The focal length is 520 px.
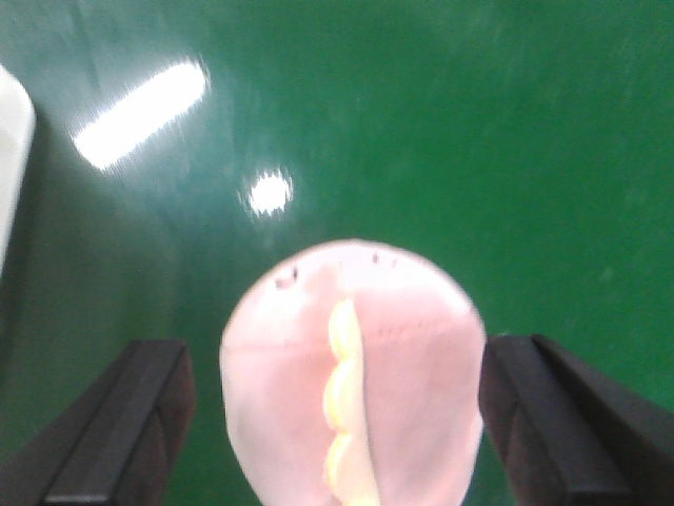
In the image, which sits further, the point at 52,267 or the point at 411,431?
the point at 52,267

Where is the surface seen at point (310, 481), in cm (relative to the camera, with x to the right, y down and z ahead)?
(-0.6, 6.0, 12.9)

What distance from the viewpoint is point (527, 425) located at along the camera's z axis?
0.288ft

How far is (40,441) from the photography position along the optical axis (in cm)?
8.0

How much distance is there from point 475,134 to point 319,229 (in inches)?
3.23

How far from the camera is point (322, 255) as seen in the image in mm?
142

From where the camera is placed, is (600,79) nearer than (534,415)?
No

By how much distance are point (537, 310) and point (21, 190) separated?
0.222 m

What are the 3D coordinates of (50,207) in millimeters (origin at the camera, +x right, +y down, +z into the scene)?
(-121, -12, 223)

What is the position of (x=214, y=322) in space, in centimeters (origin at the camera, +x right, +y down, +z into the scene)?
(-5.0, 3.5, 21.6)

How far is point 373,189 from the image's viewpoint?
0.229 meters

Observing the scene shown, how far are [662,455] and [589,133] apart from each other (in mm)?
196

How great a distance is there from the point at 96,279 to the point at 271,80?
11.6 centimetres

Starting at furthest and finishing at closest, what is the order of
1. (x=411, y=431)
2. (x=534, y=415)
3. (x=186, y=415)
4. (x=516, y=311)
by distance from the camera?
(x=516, y=311), (x=411, y=431), (x=186, y=415), (x=534, y=415)

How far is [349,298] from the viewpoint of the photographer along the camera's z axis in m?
0.131

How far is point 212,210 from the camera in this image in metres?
0.227

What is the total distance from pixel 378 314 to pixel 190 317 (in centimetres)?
11.3

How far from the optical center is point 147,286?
0.720 feet

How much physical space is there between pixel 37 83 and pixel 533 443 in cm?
24.4

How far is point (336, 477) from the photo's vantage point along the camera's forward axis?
0.407ft

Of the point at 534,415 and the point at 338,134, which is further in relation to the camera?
the point at 338,134

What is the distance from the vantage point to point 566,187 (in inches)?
9.00

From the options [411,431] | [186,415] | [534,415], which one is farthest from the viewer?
[411,431]
